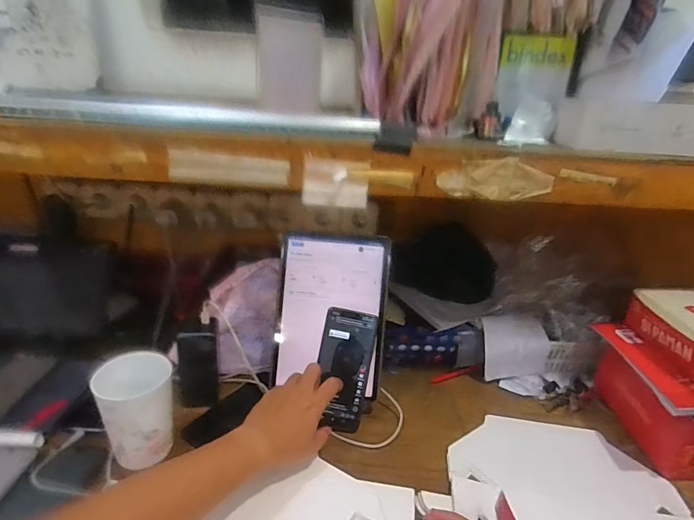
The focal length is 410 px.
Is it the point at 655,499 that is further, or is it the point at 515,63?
the point at 515,63

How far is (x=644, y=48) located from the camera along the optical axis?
20.84 inches

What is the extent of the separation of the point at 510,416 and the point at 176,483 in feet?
1.614

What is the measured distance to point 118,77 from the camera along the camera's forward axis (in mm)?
875

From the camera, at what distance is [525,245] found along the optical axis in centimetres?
82.1

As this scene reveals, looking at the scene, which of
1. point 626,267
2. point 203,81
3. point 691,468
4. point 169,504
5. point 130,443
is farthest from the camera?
point 203,81

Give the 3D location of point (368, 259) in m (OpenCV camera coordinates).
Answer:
(0.034, 0.000, 0.647)

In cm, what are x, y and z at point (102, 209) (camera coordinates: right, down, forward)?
(-56.2, -11.6, 95.2)

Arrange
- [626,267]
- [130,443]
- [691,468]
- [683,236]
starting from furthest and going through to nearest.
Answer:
[626,267], [683,236], [691,468], [130,443]

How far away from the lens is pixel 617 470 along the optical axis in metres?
0.560

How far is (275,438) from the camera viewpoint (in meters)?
0.475

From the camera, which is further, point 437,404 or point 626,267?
point 626,267

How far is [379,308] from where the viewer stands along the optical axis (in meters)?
0.640

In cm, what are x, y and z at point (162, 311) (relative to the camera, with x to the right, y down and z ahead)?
(-35.9, 10.0, 80.8)

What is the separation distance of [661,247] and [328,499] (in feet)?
2.171

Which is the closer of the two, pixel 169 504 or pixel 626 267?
pixel 169 504

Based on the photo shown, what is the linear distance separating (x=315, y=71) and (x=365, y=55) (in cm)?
9.5

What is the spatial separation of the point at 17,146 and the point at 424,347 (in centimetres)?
66.2

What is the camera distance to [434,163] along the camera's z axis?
1.690 ft

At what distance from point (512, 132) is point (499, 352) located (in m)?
0.361

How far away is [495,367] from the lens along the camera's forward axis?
71.2 cm

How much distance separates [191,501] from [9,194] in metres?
1.082

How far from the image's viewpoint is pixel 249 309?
66.3 cm
